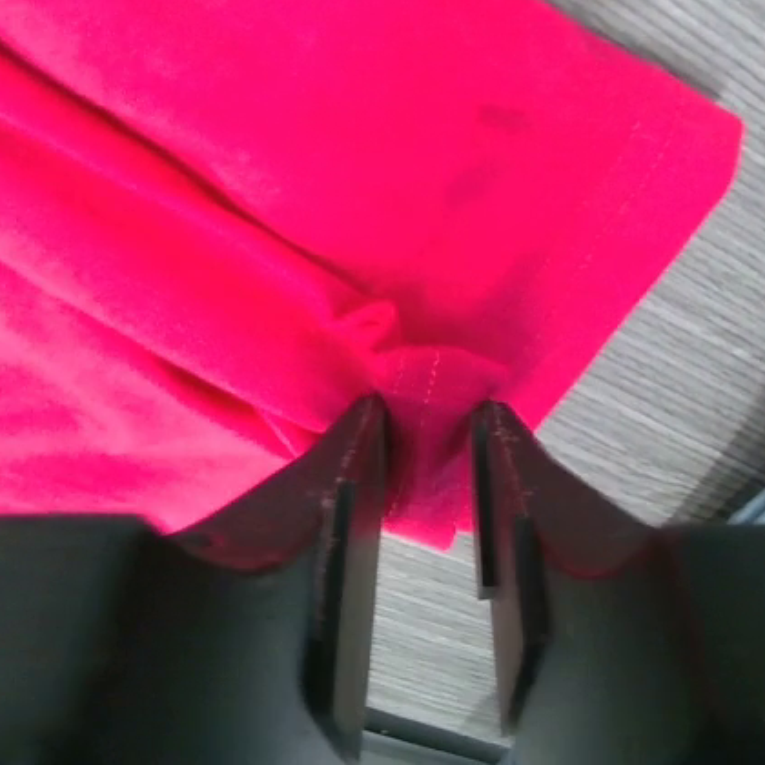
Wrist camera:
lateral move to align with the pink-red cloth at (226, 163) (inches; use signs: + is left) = 1.6
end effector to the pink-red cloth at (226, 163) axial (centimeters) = 3.2
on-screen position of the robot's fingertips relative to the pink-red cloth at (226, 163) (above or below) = below
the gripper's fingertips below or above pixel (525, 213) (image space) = below
